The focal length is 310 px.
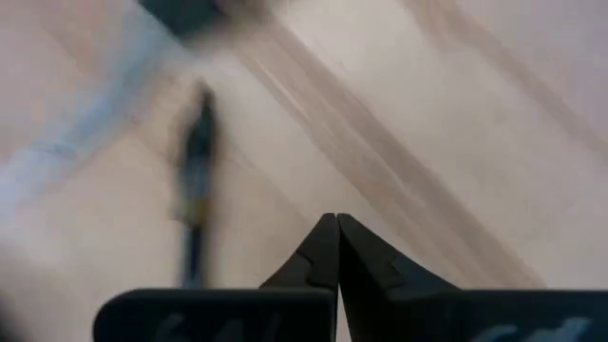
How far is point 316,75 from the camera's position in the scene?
0.119 metres

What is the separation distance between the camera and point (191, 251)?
4.97 inches

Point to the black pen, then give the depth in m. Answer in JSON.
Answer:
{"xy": [196, 166], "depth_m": 0.126}

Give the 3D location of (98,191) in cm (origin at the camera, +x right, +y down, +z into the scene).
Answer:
(-9.0, 0.8, 13.2)

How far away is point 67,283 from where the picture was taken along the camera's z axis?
0.134 metres

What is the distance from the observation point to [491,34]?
111 millimetres

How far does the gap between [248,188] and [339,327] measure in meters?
0.064

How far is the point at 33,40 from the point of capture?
0.138 m

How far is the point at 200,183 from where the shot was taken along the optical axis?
0.126 m

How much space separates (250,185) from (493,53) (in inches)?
4.06

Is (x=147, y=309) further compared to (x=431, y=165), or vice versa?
(x=431, y=165)

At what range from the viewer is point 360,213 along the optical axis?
0.384 ft

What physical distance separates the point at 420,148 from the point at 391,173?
0.045 ft

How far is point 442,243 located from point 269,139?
0.076 meters

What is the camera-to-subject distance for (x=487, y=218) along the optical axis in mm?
111

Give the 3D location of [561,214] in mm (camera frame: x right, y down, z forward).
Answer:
(91, 15, 108)

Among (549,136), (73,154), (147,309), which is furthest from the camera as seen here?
(73,154)

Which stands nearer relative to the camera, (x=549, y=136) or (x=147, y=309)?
(x=147, y=309)
